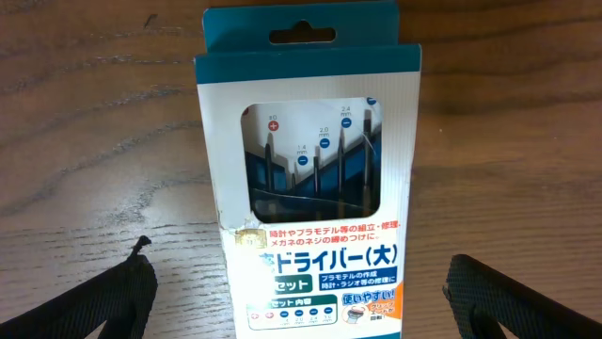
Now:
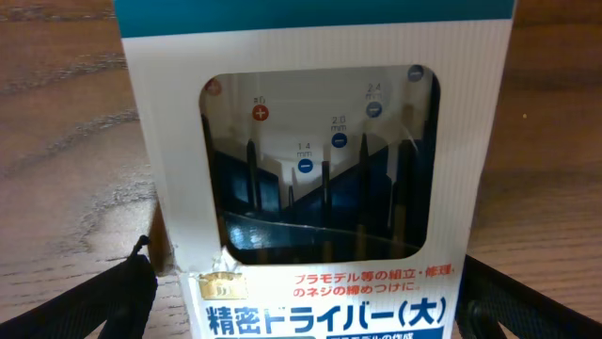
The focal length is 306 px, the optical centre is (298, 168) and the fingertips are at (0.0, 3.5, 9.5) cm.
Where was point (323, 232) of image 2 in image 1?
[315, 201]
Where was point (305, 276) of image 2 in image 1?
[304, 230]
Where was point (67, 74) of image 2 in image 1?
[141, 97]
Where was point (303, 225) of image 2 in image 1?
[302, 197]
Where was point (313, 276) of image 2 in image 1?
[309, 230]
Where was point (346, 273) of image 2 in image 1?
[330, 227]
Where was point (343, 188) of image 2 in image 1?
[328, 174]
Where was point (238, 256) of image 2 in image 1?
[261, 218]
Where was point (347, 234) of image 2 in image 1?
[331, 203]
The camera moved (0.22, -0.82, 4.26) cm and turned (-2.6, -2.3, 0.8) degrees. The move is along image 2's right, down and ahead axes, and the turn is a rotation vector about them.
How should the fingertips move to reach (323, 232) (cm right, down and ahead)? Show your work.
In image 1: (315, 201)
Lens distortion: small
Without the rotation = (315, 201) rotated by (2.6, 2.3, -0.8) degrees = (328, 187)
Disparity in y = 187 - 232 = -45 px
Pixels from centre = 187 - 168 = 19 px
Depth = (focal length × move down - pixels from centre × move ahead) / disparity = (306 × (-0.82) - 19 × 4.26) / (-45) = (-250.92 - 80.94) / (-45) = -331.86 / (-45) = 7.4 cm
Right of the camera = (x - centre x) × depth / focal length = (323 - 298) × 7.4 / 306 = 0.6 cm
Down from the camera = (y - centre y) × depth / focal length = (232 - 168) × 7.4 / 306 = 1.5 cm
Offset = (right, down, depth) - fingertips = (0.6, 1.5, 7.4) - (0.0, 3.5, 9.5) = (0.6, -2.0, -2.1) cm
Between the fingers? no
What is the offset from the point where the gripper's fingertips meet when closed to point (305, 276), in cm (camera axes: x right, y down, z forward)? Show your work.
In image 1: (304, 230)
Lens distortion: small
Without the rotation = (304, 230) rotated by (2.6, 2.3, -0.8) degrees = (317, 216)
Disparity in y = 216 - 276 = -60 px
Pixels from centre = 216 - 168 = 48 px
Depth = (focal length × move down - pixels from centre × move ahead) / disparity = (306 × (-0.82) - 48 × 4.26) / (-60) = (-250.92 - 204.48) / (-60) = -455.4 / (-60) = 7.6 cm
Right of the camera = (x - centre x) × depth / focal length = (305 - 298) × 7.6 / 306 = 0.2 cm
Down from the camera = (y - centre y) × depth / focal length = (276 - 168) × 7.6 / 306 = 2.7 cm
Offset = (right, down, depth) - fingertips = (0.2, 2.7, 7.6) - (0.0, 3.5, 9.5) = (0.2, -0.8, -1.9) cm
Between the fingers? maybe
